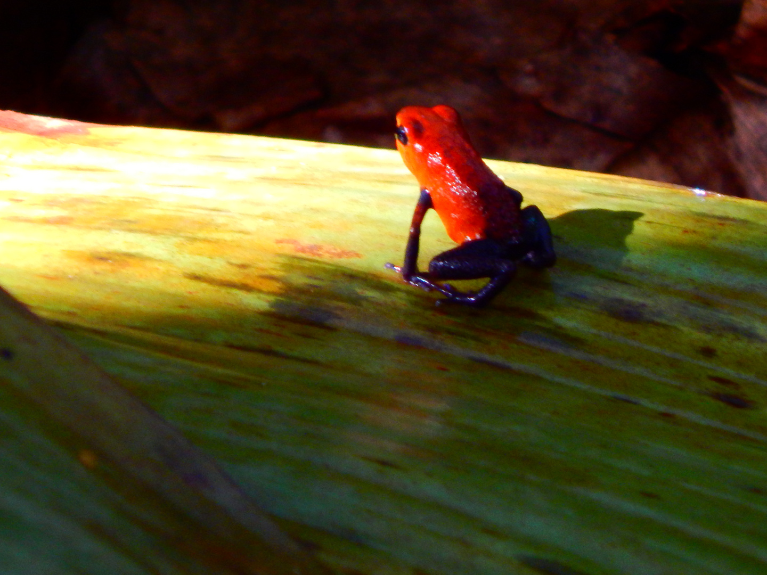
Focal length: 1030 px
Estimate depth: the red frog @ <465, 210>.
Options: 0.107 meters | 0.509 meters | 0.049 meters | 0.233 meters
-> 0.107 meters
